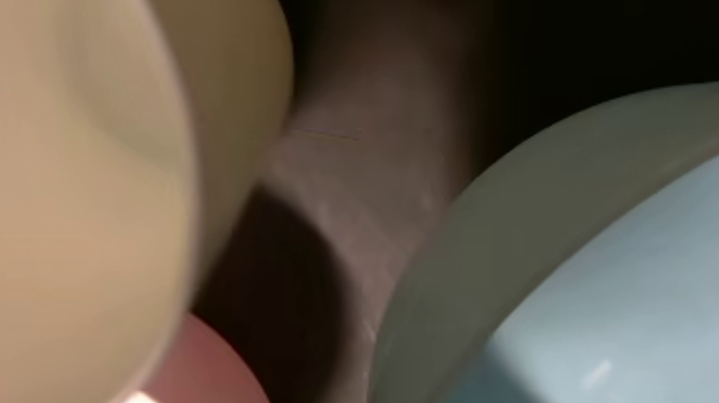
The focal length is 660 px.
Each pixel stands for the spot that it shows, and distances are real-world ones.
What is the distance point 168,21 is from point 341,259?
9.9 cm

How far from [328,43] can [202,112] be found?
0.257ft

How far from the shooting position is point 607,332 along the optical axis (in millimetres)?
146

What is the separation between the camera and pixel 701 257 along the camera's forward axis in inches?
5.45

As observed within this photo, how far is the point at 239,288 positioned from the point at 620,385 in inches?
3.67

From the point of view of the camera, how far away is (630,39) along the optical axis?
0.443 ft

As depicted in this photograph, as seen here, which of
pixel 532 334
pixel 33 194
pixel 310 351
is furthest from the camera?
pixel 310 351

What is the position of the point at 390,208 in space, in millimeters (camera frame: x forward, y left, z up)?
(153, -7, -2)

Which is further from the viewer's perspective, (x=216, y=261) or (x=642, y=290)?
(x=216, y=261)

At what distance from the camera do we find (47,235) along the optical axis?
119mm

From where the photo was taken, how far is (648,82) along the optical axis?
0.137 metres

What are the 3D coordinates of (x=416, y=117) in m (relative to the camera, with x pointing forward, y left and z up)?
(0.146, -0.012, 0.018)

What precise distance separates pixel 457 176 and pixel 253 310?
0.062m

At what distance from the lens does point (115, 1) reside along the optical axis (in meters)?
0.140

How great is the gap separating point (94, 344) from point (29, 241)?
0.032 m

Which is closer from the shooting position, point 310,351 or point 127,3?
point 127,3

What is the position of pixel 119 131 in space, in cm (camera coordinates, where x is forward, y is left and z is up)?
(14.8, 5.4, 1.6)

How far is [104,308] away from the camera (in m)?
0.106

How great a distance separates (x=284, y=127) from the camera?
15.0 cm

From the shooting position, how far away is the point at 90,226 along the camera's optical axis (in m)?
0.127

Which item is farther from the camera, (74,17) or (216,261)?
(216,261)

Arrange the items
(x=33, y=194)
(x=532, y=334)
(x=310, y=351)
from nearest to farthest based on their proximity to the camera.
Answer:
(x=33, y=194) < (x=532, y=334) < (x=310, y=351)
